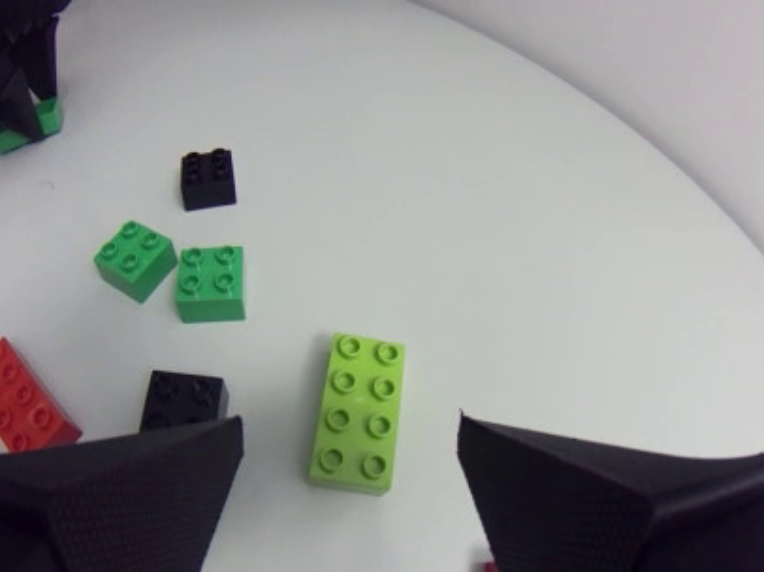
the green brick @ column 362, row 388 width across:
1.2 in
